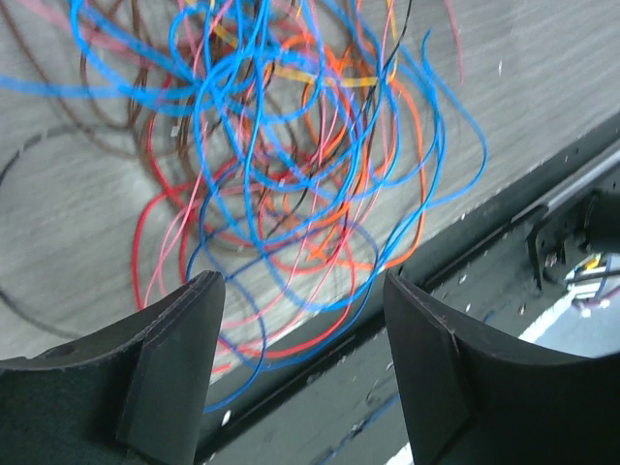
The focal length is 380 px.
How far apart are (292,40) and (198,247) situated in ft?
0.396

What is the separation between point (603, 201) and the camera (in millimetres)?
371

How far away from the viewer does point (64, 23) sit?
15.7 centimetres

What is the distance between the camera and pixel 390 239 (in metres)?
0.269

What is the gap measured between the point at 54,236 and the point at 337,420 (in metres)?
0.211

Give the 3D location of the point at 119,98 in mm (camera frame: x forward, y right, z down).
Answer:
(171, -87, -62)

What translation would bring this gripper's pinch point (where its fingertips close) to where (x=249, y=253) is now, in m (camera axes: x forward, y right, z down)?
(0.065, -0.031, -0.008)

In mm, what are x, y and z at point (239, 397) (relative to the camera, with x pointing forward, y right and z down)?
(233, -44, 100)

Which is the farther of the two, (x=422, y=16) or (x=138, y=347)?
(x=422, y=16)

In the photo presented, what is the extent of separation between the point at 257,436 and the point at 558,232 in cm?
32.6

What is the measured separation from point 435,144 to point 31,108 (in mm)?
240

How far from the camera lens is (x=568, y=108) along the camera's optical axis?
35.9 cm

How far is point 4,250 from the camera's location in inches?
6.24

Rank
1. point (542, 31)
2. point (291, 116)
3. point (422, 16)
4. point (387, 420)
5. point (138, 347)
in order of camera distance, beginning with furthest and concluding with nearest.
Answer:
point (542, 31) > point (387, 420) > point (422, 16) > point (291, 116) > point (138, 347)

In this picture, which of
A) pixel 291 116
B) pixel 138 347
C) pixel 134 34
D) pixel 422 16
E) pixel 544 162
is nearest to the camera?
pixel 138 347

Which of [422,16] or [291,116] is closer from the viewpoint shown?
[291,116]

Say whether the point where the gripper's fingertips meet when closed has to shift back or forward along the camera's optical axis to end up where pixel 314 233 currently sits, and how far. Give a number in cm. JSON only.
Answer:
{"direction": "forward", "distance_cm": 8.3}

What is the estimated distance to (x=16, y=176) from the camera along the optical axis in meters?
0.157

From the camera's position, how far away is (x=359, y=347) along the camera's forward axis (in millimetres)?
270

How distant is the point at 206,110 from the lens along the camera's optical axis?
190 mm

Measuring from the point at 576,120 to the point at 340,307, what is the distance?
313 millimetres

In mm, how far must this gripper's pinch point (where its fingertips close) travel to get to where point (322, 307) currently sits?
100

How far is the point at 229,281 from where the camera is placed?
0.212 metres

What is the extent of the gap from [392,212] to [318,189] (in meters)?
0.071

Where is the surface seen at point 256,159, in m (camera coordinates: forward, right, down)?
(0.207, -0.030, -0.041)

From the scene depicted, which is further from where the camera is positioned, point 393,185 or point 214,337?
point 393,185

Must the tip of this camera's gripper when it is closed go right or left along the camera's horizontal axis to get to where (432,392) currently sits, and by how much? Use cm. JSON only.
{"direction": "right", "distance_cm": 3.2}
